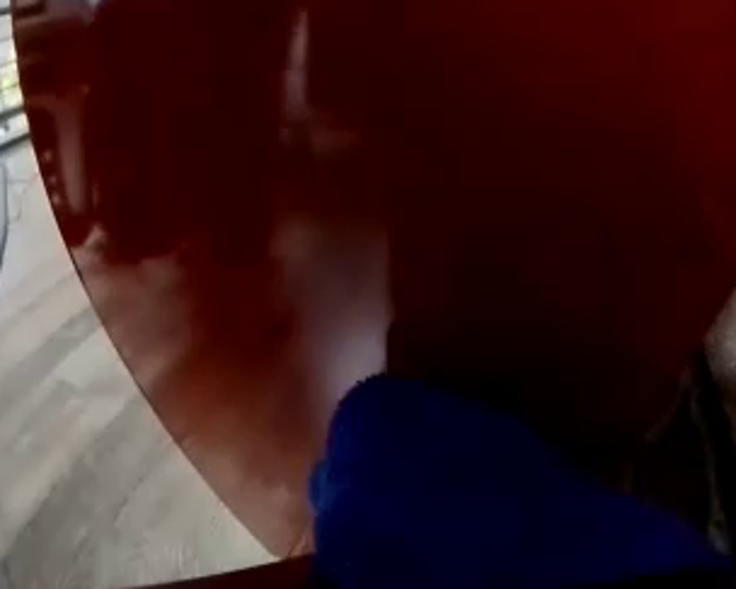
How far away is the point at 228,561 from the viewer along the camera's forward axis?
12.49 inches

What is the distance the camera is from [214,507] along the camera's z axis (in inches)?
13.80

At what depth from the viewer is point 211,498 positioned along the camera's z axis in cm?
35.8

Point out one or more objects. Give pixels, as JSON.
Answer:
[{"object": "glossy red panel", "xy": [509, 86]}, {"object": "cloth", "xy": [485, 522]}]

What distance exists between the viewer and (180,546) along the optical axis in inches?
13.03
